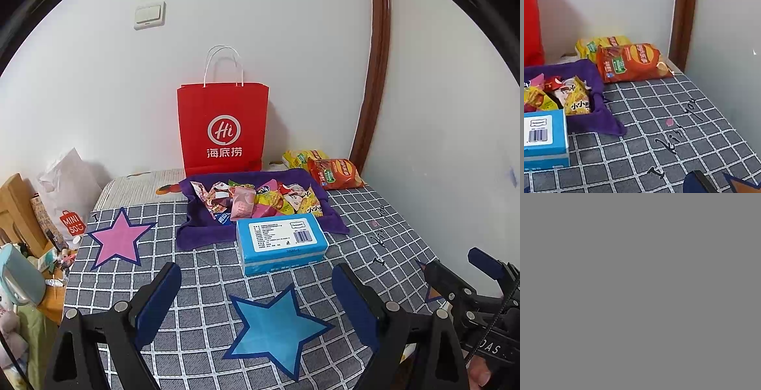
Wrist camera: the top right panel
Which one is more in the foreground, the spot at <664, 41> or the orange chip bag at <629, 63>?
The orange chip bag at <629, 63>
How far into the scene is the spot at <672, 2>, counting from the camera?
About 75.8 cm
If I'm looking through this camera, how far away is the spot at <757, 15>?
About 50.8 cm
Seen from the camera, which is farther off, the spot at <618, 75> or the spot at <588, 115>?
The spot at <618, 75>
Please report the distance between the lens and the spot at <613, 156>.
About 38.6 cm
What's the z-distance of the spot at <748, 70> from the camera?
About 58.1 cm
